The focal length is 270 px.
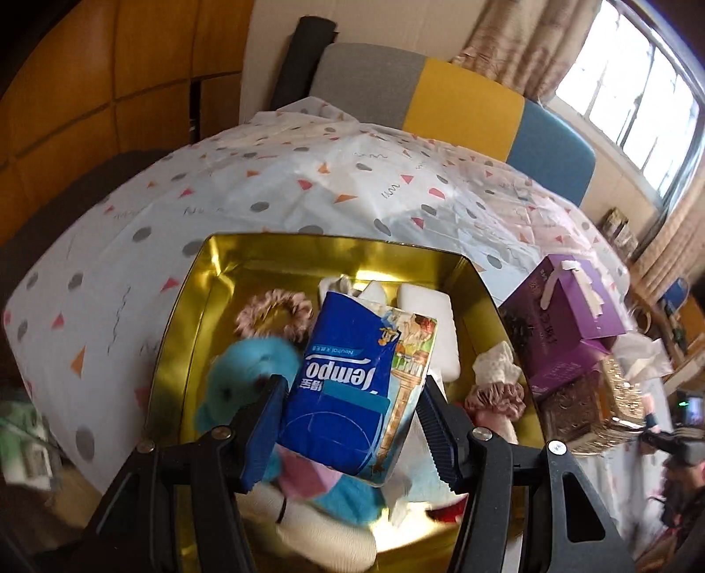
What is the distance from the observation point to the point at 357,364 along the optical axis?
10.3 cm

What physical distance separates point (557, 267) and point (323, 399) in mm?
229

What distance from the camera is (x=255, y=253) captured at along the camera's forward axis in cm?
26.4

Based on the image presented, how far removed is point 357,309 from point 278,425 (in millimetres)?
58

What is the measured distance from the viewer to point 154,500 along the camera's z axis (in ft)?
0.138

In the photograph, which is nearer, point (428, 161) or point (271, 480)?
point (271, 480)

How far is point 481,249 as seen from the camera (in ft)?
1.356

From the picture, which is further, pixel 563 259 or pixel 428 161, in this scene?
pixel 428 161

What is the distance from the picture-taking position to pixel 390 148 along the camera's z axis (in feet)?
1.718

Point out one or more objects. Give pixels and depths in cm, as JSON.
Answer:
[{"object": "tissue pack", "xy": [353, 388], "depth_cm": 9.8}, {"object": "gold tin", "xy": [194, 309], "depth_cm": 21.1}]

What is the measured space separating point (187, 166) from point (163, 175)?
0.184ft

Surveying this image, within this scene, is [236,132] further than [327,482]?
Yes

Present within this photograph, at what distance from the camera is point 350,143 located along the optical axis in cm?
49.0

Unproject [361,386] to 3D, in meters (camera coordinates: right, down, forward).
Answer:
(0.005, 0.029, 0.098)

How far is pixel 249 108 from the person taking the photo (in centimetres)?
108.1

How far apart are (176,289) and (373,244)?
21.5 centimetres

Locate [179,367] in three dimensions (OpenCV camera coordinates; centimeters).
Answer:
(-13.2, 4.6, 17.7)

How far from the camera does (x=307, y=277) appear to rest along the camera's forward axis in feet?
0.933
